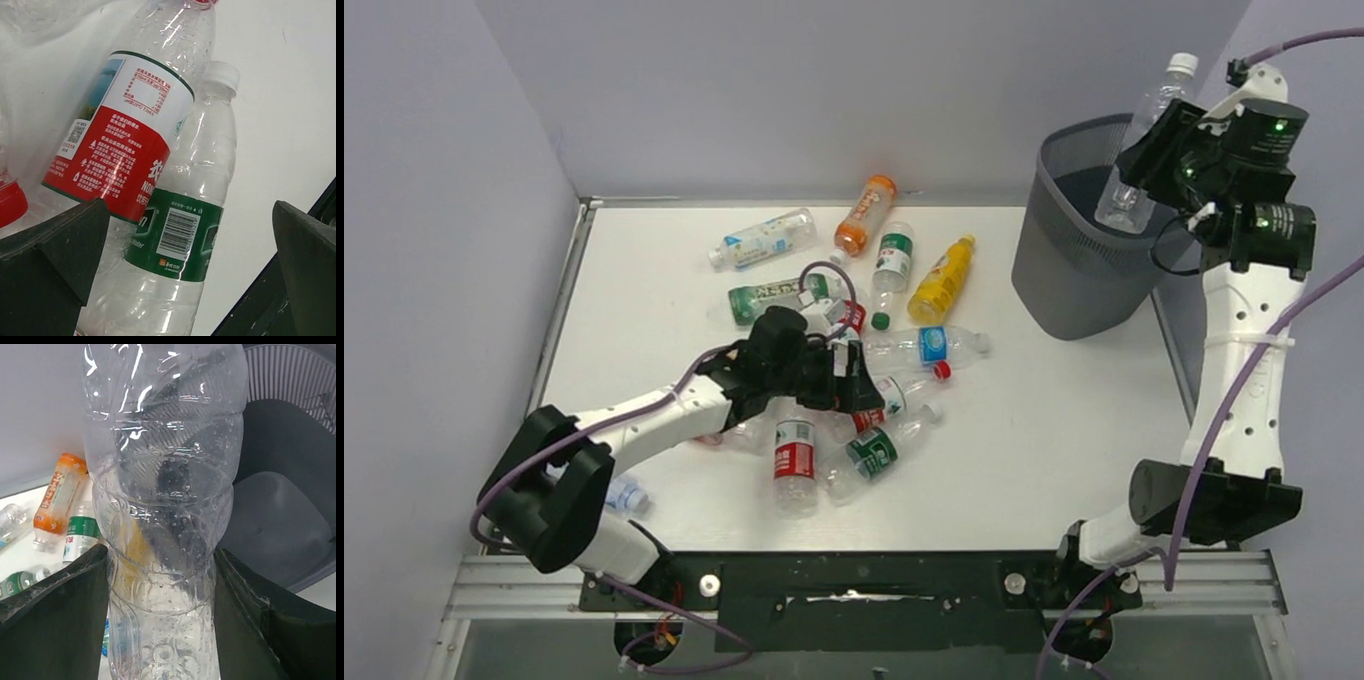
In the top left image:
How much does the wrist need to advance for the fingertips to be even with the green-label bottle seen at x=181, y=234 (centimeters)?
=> 1.5 cm.
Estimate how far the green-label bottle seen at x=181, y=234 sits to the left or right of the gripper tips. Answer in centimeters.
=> Left 0.7 cm.
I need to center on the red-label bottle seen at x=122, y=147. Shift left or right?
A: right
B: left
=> B
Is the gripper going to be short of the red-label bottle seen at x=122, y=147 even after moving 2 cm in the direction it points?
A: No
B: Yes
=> B
